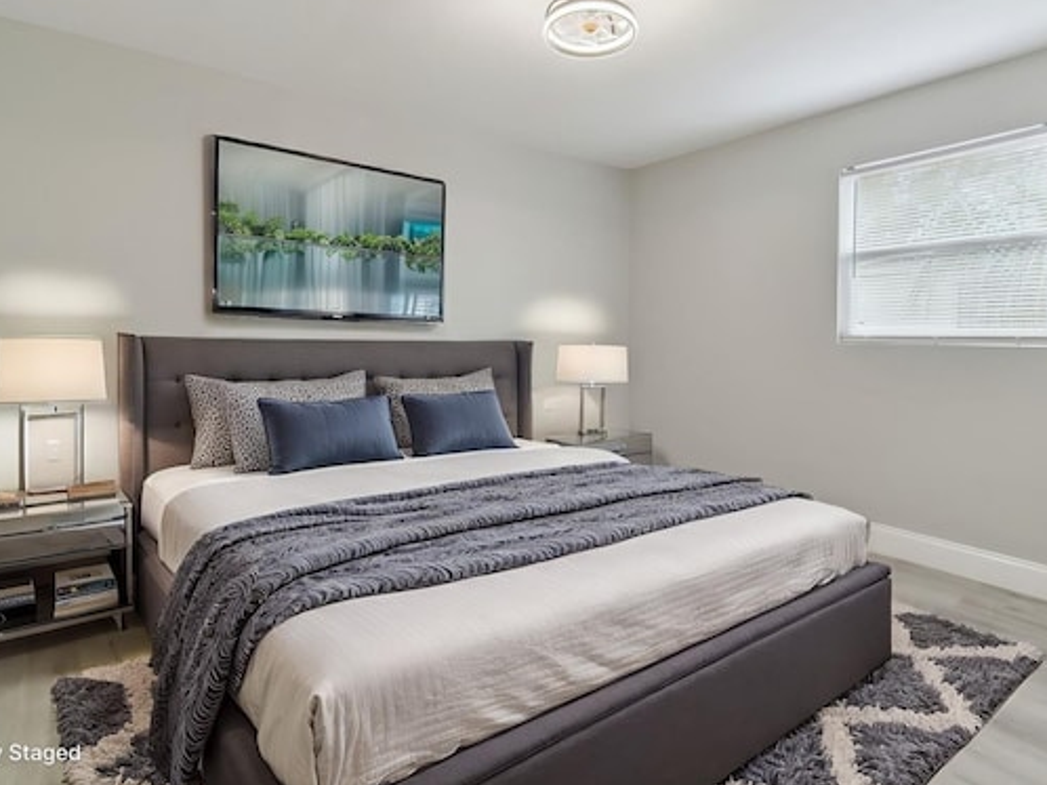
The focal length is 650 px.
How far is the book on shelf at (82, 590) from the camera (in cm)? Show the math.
Edges: (54, 596), (118, 584)
True size ≈ 25.7 cm
Size in the image = √((118 - 54)² + (596 - 584)²) = 65 px
Distance = focal length × true size / size in the image = 650 × 25.7 / 65 = 257.0 cm
